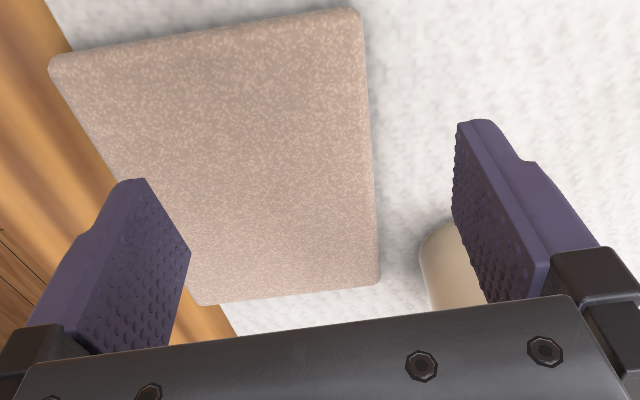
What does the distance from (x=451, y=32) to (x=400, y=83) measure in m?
0.036

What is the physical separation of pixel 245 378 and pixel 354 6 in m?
0.185

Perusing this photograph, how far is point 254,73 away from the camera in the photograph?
0.199m

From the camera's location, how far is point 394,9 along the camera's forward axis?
198mm

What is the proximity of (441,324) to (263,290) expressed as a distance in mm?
274

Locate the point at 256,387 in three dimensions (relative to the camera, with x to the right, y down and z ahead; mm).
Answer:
(-10, 29, 61)

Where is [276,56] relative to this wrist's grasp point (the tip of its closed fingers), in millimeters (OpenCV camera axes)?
(-17, -68, 62)

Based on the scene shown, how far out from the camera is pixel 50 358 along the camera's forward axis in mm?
81

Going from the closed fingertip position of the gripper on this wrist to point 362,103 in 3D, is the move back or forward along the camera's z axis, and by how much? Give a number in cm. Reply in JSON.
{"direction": "forward", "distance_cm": 8.2}

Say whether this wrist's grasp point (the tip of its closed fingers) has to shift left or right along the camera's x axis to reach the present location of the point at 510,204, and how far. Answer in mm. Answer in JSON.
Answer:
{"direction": "right", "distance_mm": 46}

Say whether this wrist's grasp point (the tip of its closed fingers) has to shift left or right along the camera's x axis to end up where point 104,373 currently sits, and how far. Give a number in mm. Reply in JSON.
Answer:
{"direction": "left", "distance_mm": 33}

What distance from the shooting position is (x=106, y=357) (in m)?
0.070

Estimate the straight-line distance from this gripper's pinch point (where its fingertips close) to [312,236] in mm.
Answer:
153

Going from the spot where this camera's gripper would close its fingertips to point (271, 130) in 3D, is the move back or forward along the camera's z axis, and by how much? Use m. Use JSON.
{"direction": "forward", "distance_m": 0.090}

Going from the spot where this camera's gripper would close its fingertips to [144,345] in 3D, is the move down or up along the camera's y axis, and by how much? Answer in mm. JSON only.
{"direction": "down", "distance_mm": 41}

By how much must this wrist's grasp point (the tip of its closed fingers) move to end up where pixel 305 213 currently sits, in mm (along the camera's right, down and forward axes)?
(-6, 11, 135)

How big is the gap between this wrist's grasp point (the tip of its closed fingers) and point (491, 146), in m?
0.058

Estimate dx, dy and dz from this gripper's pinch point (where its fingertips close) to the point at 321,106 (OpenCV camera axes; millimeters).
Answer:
(5, -49, 81)

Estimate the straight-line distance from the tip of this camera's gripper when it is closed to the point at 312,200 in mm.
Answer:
127

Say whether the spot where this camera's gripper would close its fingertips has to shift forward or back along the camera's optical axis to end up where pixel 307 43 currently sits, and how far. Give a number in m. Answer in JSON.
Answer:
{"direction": "forward", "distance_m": 0.058}
